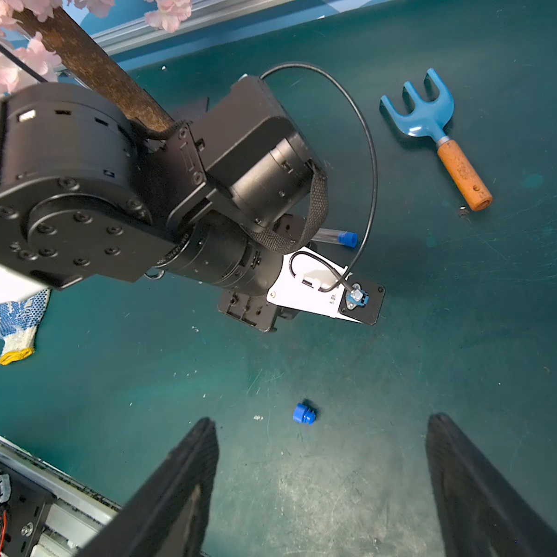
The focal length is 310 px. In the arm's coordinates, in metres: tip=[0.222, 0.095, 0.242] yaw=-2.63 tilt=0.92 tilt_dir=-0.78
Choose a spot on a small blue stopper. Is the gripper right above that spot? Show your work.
Small blue stopper: at (303, 414)
Going straight down, the gripper lands at: (401, 416)
Error right in the picture ~ -0.096 m
Error up in the picture ~ 0.000 m
Picture right, in the arm's axes = (cos(yaw), sin(yaw)) = (cos(-2.63), sin(-2.63)) = (-0.872, -0.490)
Picture up, in the arm's axes = (-sin(yaw), cos(yaw)) = (0.490, -0.872)
Move = error right * picture right + error up * picture up = -0.096 * (-0.872, -0.490) + 0.000 * (0.490, -0.872) = (0.084, 0.047) m
New position = tip + move = (0.222, 0.095) + (0.084, 0.047) = (0.306, 0.142) m
Length of the move = sqrt(0.084**2 + 0.047**2) = 0.096 m
Lined up (within 0.02 m)? 0.096 >= 0.02, so no
